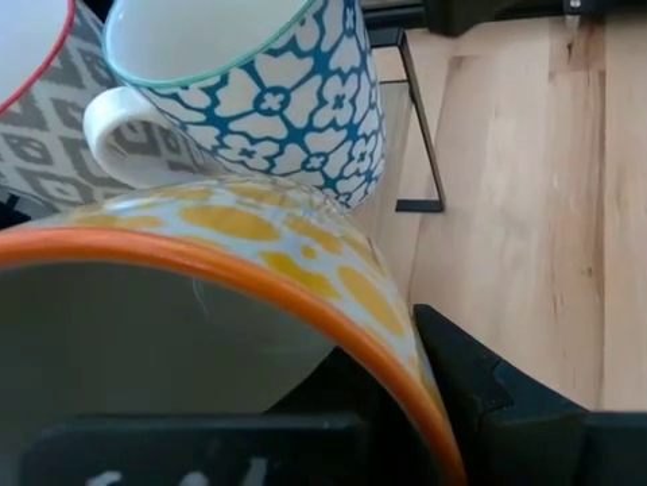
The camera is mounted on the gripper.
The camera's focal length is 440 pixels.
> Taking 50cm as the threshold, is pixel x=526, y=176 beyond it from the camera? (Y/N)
N
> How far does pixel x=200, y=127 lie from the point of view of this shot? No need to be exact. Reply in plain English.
About 15cm.
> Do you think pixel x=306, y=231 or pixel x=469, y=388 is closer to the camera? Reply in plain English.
I'd say pixel x=469, y=388.
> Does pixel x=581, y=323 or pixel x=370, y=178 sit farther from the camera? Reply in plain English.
That's pixel x=581, y=323.
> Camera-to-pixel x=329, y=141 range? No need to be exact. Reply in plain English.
Looks like 16cm.
